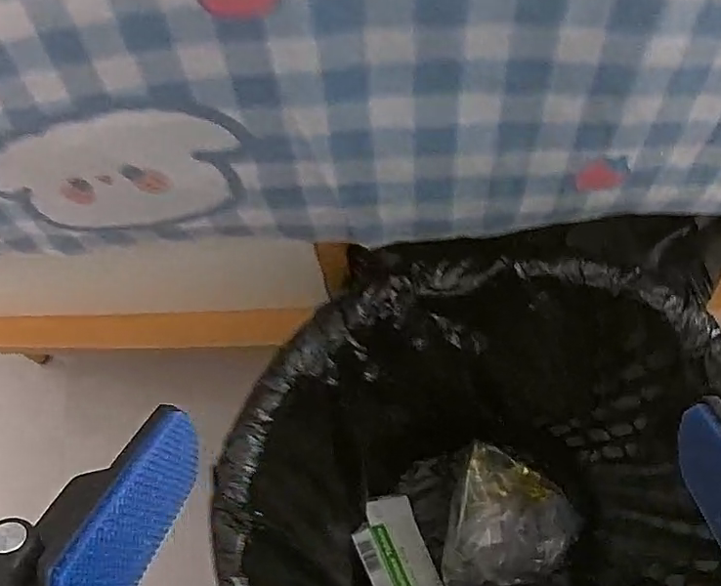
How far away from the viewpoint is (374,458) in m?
0.411

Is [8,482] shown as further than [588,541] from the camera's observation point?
Yes

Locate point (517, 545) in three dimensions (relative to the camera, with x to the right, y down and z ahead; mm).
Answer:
(116, 198, 427)

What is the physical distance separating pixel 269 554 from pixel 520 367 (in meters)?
0.193

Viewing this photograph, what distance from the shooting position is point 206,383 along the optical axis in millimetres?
575

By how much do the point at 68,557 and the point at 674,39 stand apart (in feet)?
0.666

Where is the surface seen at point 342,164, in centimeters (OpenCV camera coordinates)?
(-0.7, -4.8, 22.2)

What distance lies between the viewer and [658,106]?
0.190 m

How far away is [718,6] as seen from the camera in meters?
0.146

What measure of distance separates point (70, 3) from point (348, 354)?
208mm

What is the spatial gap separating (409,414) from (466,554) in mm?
142

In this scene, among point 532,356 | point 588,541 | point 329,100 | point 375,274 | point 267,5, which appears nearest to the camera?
point 267,5

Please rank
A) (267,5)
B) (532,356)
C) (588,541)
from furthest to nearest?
(588,541)
(532,356)
(267,5)

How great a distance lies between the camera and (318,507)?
354 millimetres

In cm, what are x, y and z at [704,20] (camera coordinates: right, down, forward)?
(10.7, -8.5, 15.2)

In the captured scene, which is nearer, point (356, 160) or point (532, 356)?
point (356, 160)

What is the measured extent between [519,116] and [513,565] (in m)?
0.366

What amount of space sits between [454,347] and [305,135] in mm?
177

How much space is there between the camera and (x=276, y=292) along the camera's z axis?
388 millimetres

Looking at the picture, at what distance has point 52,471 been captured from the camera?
21.49 inches

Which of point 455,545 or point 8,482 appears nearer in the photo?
point 455,545

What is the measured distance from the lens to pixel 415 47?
0.171 m

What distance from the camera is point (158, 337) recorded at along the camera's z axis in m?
0.419
